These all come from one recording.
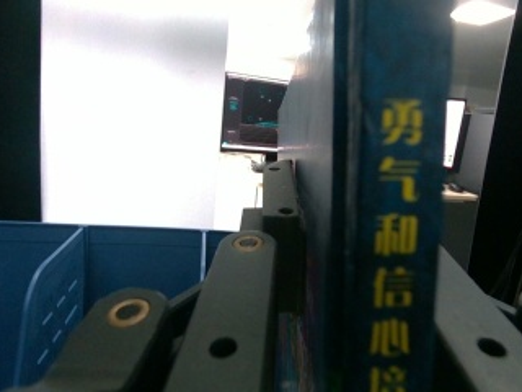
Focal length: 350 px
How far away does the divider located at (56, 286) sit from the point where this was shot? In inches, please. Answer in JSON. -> {"answer_in": 8.2}
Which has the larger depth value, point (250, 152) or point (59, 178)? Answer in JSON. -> {"answer": "point (250, 152)"}
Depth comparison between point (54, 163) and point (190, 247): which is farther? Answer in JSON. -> {"answer": "point (54, 163)"}
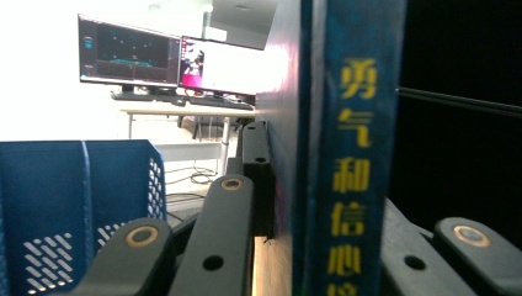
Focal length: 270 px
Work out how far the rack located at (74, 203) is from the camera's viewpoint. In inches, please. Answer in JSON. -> {"answer_in": 14.2}
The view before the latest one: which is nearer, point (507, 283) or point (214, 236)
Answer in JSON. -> {"answer": "point (214, 236)"}
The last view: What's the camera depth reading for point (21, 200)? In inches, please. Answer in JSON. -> {"answer_in": 12.9}
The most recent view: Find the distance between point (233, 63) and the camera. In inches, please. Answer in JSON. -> {"answer_in": 77.9}
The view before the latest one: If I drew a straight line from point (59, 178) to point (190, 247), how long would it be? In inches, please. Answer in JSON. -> {"answer_in": 54.0}
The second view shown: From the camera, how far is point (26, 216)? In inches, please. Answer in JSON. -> {"answer_in": 13.3}
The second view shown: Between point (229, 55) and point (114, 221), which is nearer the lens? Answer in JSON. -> {"answer": "point (114, 221)"}
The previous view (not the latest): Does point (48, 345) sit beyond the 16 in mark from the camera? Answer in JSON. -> {"answer": false}
